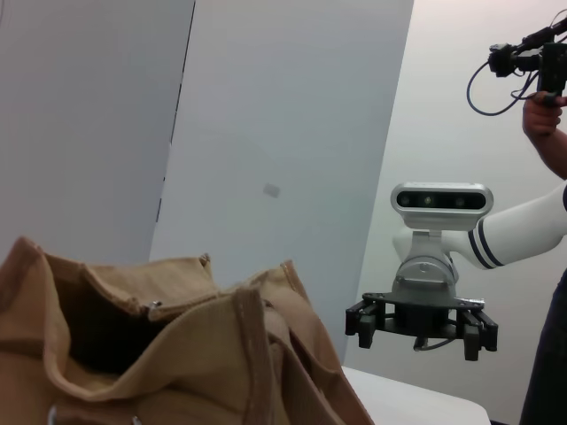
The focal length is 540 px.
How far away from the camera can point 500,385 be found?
1787mm

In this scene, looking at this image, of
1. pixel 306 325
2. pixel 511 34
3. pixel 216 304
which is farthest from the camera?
pixel 511 34

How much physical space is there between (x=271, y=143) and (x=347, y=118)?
5.45 inches

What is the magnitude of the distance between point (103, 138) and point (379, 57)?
47.3cm

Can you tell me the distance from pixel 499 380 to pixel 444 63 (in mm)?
1058

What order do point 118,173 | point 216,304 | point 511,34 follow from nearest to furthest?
point 216,304 < point 118,173 < point 511,34

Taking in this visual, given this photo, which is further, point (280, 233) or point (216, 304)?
point (280, 233)

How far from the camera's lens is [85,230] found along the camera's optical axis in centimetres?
77.8

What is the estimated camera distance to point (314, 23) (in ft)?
2.996

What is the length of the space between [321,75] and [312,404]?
2.436ft

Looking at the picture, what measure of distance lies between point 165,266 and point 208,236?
1.983ft

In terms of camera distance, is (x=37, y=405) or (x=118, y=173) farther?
(x=118, y=173)

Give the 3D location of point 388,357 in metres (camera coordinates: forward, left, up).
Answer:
(1.859, -0.380, -0.489)

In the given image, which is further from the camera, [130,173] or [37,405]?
[130,173]

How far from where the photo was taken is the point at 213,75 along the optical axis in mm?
925

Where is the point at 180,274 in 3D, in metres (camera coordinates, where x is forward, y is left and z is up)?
(0.363, 0.065, -0.040)

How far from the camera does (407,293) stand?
21.80 inches

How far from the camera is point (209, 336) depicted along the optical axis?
8.54 inches

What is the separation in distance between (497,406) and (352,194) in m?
1.230

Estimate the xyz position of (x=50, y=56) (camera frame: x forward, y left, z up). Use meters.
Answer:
(0.643, 0.267, 0.188)

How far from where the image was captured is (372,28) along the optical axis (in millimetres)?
914

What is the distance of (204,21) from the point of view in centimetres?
91.3

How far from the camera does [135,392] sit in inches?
8.44
